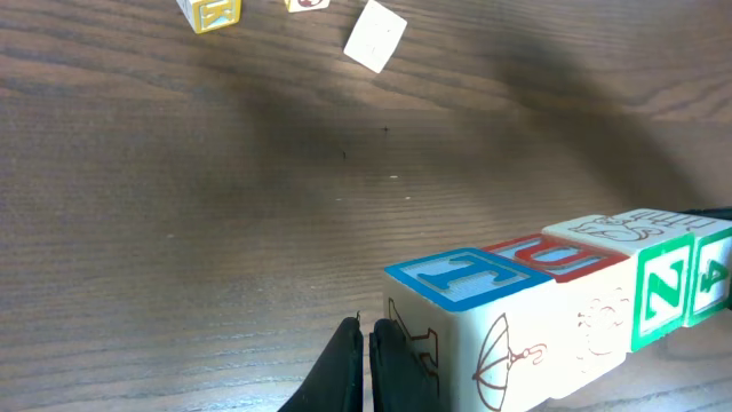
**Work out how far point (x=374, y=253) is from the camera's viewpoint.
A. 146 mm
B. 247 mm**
B. 247 mm

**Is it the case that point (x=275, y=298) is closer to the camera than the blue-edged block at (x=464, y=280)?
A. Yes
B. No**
B. No

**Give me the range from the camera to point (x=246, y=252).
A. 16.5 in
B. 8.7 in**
B. 8.7 in

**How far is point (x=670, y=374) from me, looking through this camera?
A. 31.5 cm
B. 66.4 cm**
A. 31.5 cm

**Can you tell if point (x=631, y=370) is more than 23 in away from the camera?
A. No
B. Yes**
A. No

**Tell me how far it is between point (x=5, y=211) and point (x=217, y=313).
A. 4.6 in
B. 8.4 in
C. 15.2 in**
A. 4.6 in

